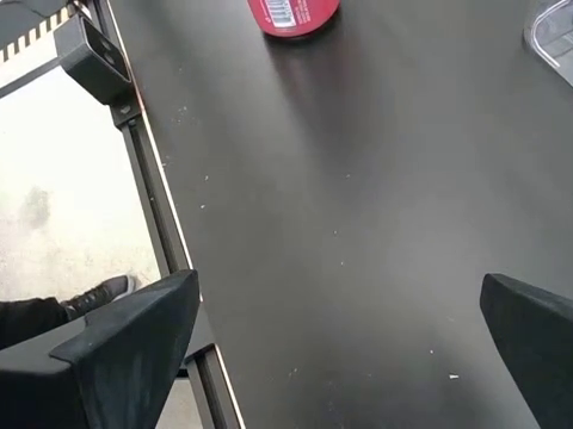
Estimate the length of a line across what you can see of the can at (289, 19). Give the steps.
Real size ≈ 5.4 cm
Opposite edges: (256, 19), (330, 19)
Apparent size = 330 - 256 = 74 px
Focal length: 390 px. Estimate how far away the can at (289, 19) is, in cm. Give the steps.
Depth = focal length * real size / apparent size = 390 * 5.4 / 74 = 28.5 cm
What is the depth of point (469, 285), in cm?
19.7
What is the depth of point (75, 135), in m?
1.586
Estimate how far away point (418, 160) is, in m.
0.229
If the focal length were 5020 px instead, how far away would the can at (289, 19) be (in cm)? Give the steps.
Depth = focal length * real size / apparent size = 5020 * 5.4 / 74 = 366.3 cm
